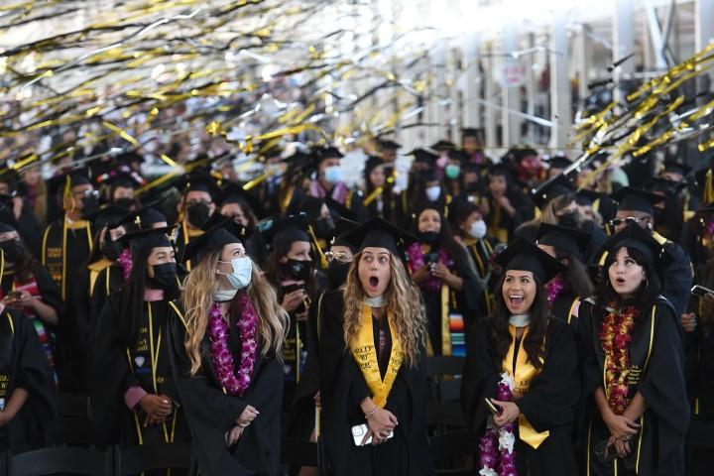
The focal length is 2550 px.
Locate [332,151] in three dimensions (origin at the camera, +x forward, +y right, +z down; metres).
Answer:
(22.81, -0.22, -0.78)

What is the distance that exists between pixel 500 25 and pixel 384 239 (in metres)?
26.1

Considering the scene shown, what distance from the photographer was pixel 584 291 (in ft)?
47.0

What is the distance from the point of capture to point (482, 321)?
12781 millimetres

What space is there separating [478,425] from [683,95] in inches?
238

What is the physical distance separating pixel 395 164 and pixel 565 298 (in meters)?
12.7

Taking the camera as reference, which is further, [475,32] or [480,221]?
[475,32]

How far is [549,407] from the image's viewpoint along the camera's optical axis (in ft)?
39.6

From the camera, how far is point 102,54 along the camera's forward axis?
12.6 m

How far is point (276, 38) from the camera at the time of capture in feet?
70.1

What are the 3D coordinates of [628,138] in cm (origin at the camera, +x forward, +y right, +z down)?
(1750, 186, -69)

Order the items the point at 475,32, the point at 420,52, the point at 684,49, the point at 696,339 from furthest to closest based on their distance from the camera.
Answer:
the point at 684,49 > the point at 475,32 > the point at 420,52 > the point at 696,339

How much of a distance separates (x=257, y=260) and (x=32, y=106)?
14.0 ft

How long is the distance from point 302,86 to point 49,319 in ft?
12.2

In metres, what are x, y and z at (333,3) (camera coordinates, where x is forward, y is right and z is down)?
(16.66, -0.15, -1.53)

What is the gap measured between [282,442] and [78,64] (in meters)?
2.48

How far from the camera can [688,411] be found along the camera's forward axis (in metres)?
12.2

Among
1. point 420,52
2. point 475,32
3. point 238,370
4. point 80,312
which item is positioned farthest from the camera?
point 475,32

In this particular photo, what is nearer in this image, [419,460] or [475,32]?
[419,460]

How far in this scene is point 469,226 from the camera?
1861 cm

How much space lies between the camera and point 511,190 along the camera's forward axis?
2392cm

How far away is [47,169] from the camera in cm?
2530

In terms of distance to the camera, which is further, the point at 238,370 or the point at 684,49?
the point at 684,49
